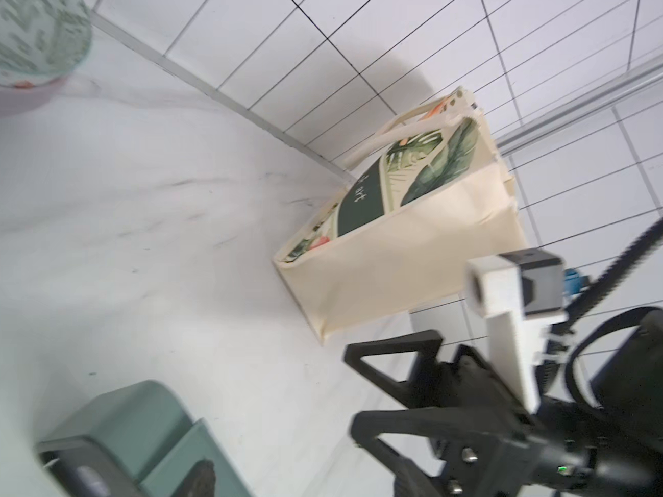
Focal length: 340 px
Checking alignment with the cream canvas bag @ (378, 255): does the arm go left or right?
right
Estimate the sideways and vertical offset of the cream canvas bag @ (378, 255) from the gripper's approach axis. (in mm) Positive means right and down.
[95, 67]
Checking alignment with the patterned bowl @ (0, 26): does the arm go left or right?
left
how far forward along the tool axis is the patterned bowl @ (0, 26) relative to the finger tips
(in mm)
207
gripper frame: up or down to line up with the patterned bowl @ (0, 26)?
up
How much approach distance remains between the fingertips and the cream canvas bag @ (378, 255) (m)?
0.30
